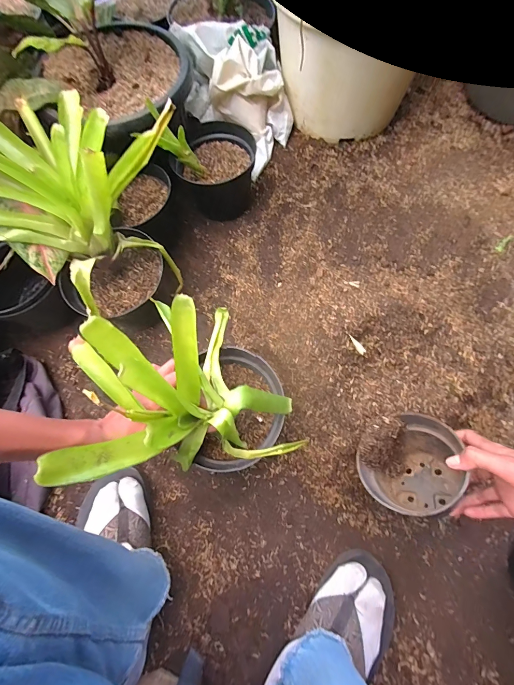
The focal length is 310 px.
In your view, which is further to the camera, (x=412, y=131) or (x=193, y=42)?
(x=412, y=131)

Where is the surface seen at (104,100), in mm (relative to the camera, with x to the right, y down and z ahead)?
(-282, -450, 577)

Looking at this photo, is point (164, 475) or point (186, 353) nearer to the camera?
point (186, 353)

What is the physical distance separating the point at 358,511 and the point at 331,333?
0.984 feet

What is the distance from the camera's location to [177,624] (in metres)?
0.47

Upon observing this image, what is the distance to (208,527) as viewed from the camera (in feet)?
1.67

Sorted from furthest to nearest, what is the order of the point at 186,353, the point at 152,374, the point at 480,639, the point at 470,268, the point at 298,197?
the point at 298,197 > the point at 470,268 > the point at 480,639 > the point at 186,353 > the point at 152,374

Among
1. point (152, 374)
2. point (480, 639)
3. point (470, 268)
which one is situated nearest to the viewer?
point (152, 374)

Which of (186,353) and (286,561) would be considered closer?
(186,353)

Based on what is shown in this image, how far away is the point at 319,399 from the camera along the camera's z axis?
0.51 m

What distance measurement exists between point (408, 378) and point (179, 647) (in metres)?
0.54

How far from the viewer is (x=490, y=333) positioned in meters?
0.57

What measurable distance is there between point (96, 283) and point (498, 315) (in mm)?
762

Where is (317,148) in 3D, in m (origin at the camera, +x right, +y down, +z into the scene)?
(0.151, -0.483, 0.773)

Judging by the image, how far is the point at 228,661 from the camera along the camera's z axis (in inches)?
17.72

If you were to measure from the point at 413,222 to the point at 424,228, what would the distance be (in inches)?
1.05

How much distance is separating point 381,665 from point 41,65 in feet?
3.79

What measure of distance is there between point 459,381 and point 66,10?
0.89 meters

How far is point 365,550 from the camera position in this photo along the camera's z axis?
1.639ft

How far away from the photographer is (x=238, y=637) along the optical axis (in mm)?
460

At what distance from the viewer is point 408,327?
50.0 cm

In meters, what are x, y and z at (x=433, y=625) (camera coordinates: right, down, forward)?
(0.264, 0.423, 0.464)

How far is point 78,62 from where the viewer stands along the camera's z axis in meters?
0.60
